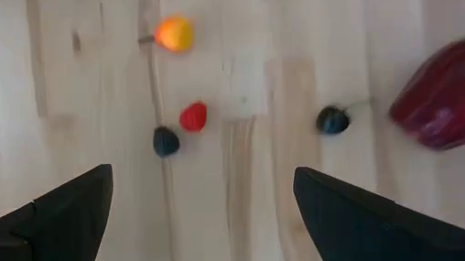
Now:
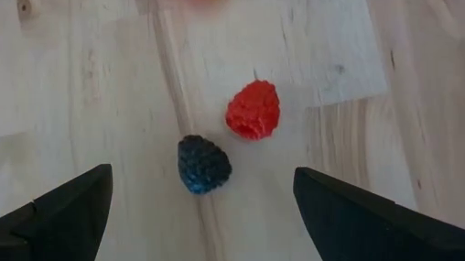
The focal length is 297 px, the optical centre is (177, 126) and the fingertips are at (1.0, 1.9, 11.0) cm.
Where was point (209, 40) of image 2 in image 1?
[177, 75]
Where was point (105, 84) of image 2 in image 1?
[119, 92]
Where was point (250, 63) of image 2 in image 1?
[197, 90]
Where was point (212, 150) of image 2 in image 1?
[171, 136]
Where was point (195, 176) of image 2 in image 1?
[161, 148]
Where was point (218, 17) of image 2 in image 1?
[183, 63]
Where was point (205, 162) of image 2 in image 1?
[166, 142]
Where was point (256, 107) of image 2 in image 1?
[194, 116]
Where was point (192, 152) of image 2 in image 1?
[160, 135]
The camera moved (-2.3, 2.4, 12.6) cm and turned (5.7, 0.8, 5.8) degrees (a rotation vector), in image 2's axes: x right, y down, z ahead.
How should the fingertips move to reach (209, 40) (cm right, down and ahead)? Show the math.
Same point in image 1: (177, 75)
Lens distortion: small
Corrected for the turn = (177, 75) rotated by (-5.7, -0.8, -5.8) degrees = (169, 105)
Parallax in y = 105 - 40 = 65 px
Pixels from centre = 105 - 126 = -21 px
Depth = (focal length · move down - pixels from centre · move ahead) / parallax = (297 · 2.4 - (-21) · 12.6) / 65 = (712.8 - (-264.6)) / 65 = 977.4 / 65 = 15.0 cm
Right of the camera = (x - centre x) · depth / focal length = (209 - 177) · 15.0 / 297 = 1.6 cm
Down from the camera = (y - centre y) · depth / focal length = (40 - 126) · 15.0 / 297 = -4.3 cm
From the fingertips = (right, down, depth) - fingertips = (1.6, -4.3, 15.0) - (1.0, 1.9, 11.0) = (0.6, -6.2, 4.0) cm
Between the fingers? no
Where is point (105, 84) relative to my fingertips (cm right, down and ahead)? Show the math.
Same point in image 1: (119, 92)
Lens distortion: small
Corrected for the turn = (119, 92) rotated by (-5.7, -0.8, -5.8) degrees = (113, 128)
Parallax in y = 128 - 84 = 44 px
Pixels from centre = 128 - 126 = 2 px
Depth = (focal length · move down - pixels from centre · move ahead) / parallax = (297 · 2.4 - 2 · 12.6) / 44 = (712.8 - 25.2) / 44 = 687.6 / 44 = 15.6 cm
Right of the camera = (x - centre x) · depth / focal length = (105 - 177) · 15.6 / 297 = -3.8 cm
Down from the camera = (y - centre y) · depth / focal length = (84 - 126) · 15.6 / 297 = -2.2 cm
From the fingertips = (right, down, depth) - fingertips = (-3.8, -2.2, 15.6) - (1.0, 1.9, 11.0) = (-4.8, -4.1, 4.6) cm
Between the fingers? no
